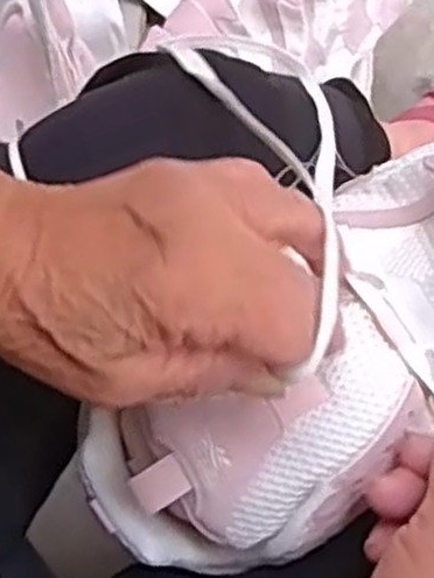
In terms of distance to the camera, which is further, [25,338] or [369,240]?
[369,240]

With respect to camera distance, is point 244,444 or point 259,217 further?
point 244,444

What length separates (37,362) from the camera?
271mm

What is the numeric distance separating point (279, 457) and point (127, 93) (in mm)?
164

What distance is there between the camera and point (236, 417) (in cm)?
33.6

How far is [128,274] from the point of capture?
0.260m

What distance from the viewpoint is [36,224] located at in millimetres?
270

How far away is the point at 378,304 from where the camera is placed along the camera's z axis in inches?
13.61

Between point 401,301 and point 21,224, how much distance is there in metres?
0.152

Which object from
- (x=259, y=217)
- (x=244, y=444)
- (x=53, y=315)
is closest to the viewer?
(x=53, y=315)

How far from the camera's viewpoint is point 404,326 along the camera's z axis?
0.344m

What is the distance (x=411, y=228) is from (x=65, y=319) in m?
0.163

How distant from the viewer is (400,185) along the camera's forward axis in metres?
0.375

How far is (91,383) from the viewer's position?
273mm

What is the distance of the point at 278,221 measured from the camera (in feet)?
0.949

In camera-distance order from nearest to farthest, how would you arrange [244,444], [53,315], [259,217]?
[53,315]
[259,217]
[244,444]

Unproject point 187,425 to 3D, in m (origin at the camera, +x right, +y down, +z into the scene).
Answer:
(-0.011, 0.051, 0.340)

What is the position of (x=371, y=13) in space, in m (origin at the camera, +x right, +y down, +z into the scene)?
(0.115, -0.206, 0.639)

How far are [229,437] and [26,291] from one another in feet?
0.354

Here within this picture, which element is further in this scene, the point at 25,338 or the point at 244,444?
the point at 244,444

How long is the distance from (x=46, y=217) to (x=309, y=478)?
0.463 ft

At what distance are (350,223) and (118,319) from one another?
14.8cm

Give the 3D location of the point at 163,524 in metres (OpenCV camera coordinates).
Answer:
(-0.020, 0.093, 0.368)
